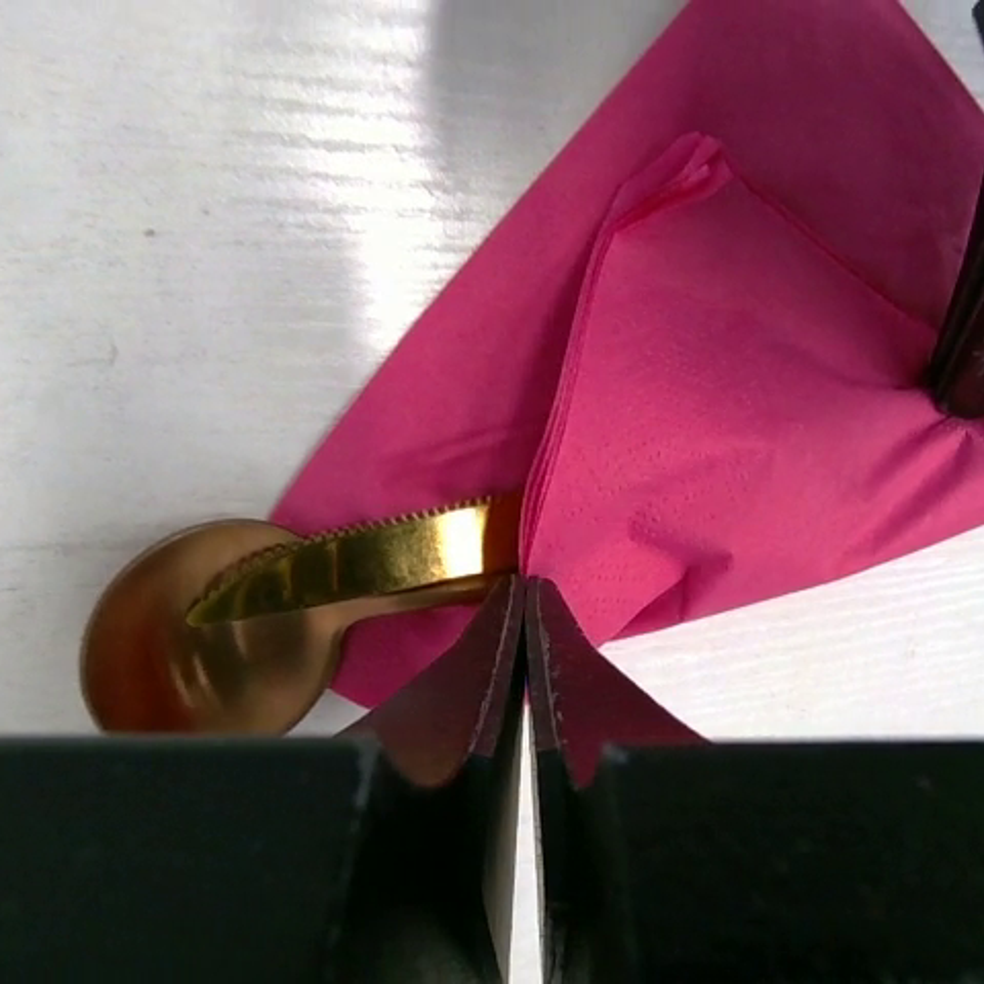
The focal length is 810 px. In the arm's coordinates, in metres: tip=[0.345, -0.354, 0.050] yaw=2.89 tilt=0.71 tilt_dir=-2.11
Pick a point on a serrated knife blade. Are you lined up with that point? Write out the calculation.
Serrated knife blade: at (363, 554)
Spot straight below the gripper: (471, 563)
Error right in the image ≈ -0.023 m
Error up in the image ≈ 0.003 m
Image right, in the arm's axes = (cos(yaw), sin(yaw)) = (cos(2.89), sin(2.89)) = (-0.969, 0.249)
Image up, in the arm's axes = (-sin(yaw), cos(yaw)) = (-0.249, -0.969)
Move = error right · image right + error up · image up = -0.023 · (-0.969, 0.249) + 0.003 · (-0.249, -0.969) = (0.022, -0.009) m
New position = tip + move = (0.345, -0.354) + (0.022, -0.009) = (0.367, -0.363) m
Distance to move = √(0.022² + (-0.009)²) = 0.024 m
Lined up (within 0.02 m)? 0.024 ≥ 0.02, so no
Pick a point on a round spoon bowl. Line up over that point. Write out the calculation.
Round spoon bowl: at (158, 652)
Spot straight below the gripper: (471, 563)
Error right in the image ≈ -0.060 m
Error up in the image ≈ -0.010 m
Image right, in the arm's axes = (cos(yaw), sin(yaw)) = (cos(2.89), sin(2.89)) = (-0.969, 0.249)
Image up, in the arm's axes = (-sin(yaw), cos(yaw)) = (-0.249, -0.969)
Move = error right · image right + error up · image up = -0.060 · (-0.969, 0.249) + (-0.010) · (-0.249, -0.969) = (0.061, -0.005) m
New position = tip + move = (0.345, -0.354) + (0.061, -0.005) = (0.406, -0.359) m
Distance to move = √(0.061² + (-0.005)²) = 0.061 m
Lined up before the move (within 0.02 m)? 0.061 ≥ 0.02, so no
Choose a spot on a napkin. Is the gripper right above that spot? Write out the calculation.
Napkin: at (755, 388)
Spot straight below the gripper: (471, 563)
Error right in the image ≈ 0.067 m
Error up in the image ≈ 0.036 m
Image right, in the arm's axes = (cos(yaw), sin(yaw)) = (cos(2.89), sin(2.89)) = (-0.969, 0.249)
Image up, in the arm's axes = (-sin(yaw), cos(yaw)) = (-0.249, -0.969)
Move = error right · image right + error up · image up = 0.067 · (-0.969, 0.249) + 0.036 · (-0.249, -0.969) = (-0.074, -0.018) m
New position = tip + move = (0.345, -0.354) + (-0.074, -0.018) = (0.271, -0.372) m
Distance to move = √((-0.074)² + (-0.018)²) = 0.076 m
Lined up (within 0.02 m)? 0.076 ≥ 0.02, so no
